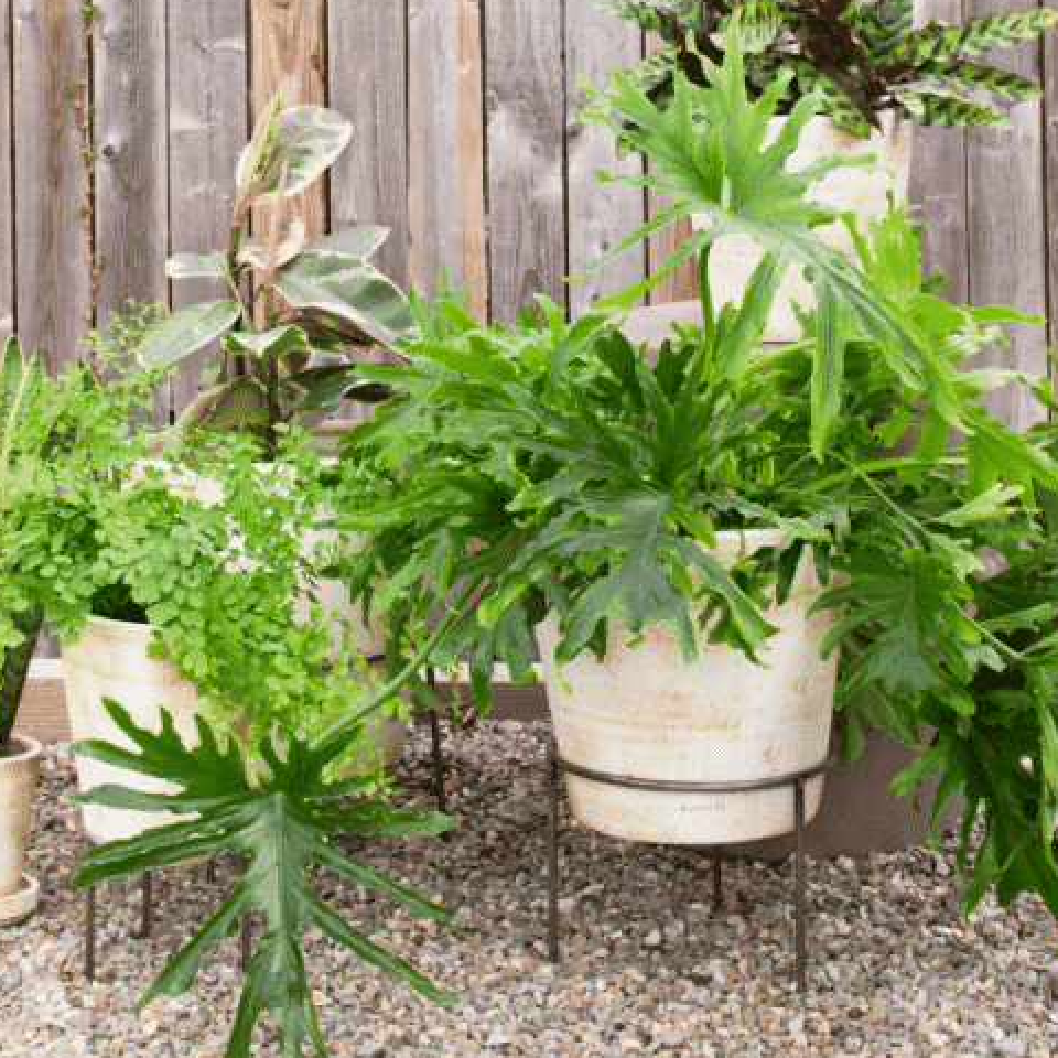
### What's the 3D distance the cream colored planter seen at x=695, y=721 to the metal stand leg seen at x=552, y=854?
approximately 0.27 m

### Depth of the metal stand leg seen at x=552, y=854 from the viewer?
approximately 2.11 m

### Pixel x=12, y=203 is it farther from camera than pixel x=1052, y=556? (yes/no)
yes

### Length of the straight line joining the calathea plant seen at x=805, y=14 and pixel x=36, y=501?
approximately 1.17 m

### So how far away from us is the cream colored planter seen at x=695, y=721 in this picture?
approximately 1.99 m

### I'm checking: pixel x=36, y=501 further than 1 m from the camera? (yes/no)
yes

